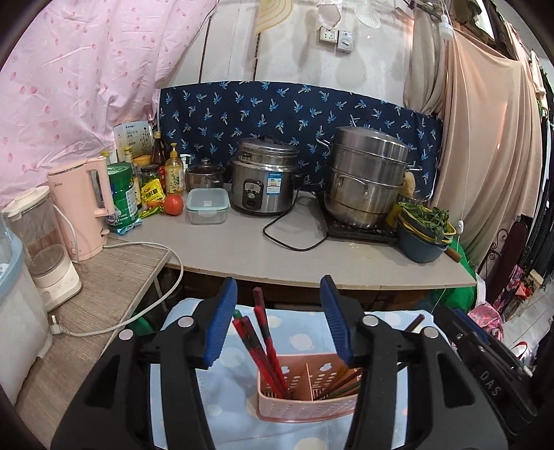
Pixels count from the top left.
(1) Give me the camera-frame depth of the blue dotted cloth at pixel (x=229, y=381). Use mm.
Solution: roughly 292mm
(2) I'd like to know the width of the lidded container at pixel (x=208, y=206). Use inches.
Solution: roughly 5.9in
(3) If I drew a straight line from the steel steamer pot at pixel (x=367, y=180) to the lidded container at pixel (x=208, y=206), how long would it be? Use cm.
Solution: roughly 51.0cm
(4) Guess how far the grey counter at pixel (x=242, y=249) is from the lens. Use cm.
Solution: roughly 59.5cm
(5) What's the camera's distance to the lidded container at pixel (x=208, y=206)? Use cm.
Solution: roughly 66.7cm
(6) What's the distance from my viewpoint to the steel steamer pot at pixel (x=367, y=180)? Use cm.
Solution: roughly 60.1cm
